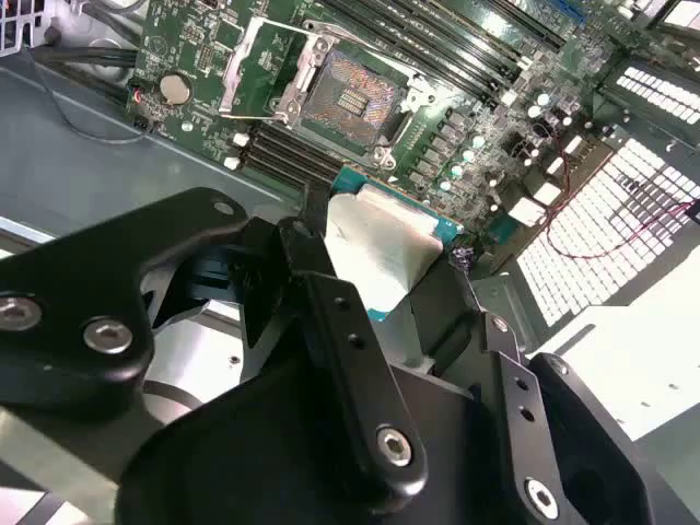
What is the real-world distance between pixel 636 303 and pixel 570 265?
0.233 feet

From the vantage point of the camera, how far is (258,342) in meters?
0.10

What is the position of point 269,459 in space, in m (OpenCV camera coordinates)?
(-0.011, 0.028, 0.061)

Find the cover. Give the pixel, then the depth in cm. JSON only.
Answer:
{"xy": [264, 66], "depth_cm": 29.3}

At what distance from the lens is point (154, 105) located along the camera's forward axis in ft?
1.02

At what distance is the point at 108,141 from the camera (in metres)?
0.28

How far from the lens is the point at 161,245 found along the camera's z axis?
0.273 ft

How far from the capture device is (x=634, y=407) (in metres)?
0.54

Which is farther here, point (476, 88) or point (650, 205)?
point (476, 88)

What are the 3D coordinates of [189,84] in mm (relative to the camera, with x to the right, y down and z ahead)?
(-111, -122, 300)

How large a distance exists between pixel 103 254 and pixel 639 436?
2.303 feet

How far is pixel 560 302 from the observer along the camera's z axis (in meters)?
0.27

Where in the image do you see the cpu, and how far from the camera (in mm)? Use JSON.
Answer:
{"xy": [383, 257], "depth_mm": 150}

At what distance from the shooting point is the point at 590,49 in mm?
282

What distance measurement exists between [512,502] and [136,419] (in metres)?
0.06

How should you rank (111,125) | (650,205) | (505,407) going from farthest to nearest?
(111,125) → (650,205) → (505,407)

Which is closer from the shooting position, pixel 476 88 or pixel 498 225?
pixel 476 88

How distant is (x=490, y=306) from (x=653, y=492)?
0.750 ft

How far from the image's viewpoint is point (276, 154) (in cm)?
32.6
